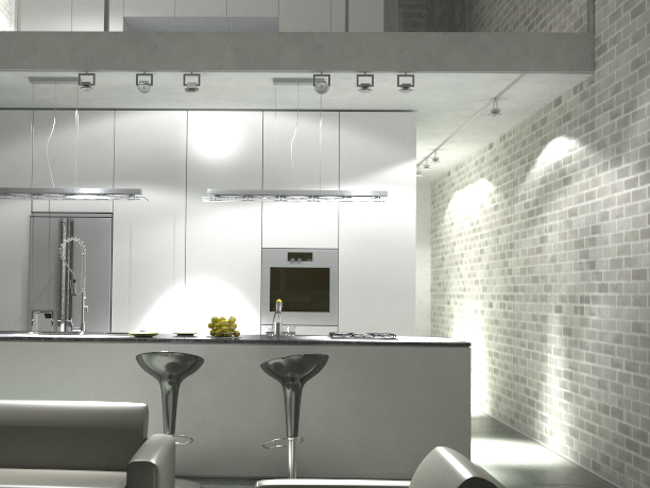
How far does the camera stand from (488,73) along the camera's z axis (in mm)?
7340

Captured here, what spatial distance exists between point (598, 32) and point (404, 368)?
2901 millimetres

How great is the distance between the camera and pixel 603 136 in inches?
279

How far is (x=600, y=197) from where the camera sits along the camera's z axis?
7144mm

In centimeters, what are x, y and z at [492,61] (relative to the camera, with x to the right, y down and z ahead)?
(125, -138, 727)

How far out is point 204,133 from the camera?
28.3 feet

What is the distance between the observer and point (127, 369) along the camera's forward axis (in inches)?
260

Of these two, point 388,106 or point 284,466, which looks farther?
point 388,106

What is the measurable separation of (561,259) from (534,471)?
5.97 ft

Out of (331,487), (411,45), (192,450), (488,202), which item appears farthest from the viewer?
(488,202)

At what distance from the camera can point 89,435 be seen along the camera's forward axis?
4877 mm

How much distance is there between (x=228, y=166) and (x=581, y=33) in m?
3.21

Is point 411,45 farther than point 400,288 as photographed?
No

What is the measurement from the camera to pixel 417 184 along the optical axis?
14.5 m

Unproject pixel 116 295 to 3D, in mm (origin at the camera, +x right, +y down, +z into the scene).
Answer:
(-1910, 467, 8494)

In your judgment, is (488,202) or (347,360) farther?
(488,202)

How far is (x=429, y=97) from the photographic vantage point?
819 cm

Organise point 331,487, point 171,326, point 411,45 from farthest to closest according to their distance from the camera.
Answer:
point 171,326 > point 411,45 > point 331,487

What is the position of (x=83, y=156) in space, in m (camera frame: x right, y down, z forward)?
(-2.23, -0.81, 8.54)

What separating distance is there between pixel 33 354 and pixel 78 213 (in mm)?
2335

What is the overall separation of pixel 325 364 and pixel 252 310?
2.47 metres

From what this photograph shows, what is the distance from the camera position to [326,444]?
21.8ft

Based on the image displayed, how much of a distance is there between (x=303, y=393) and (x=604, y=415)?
7.20 ft
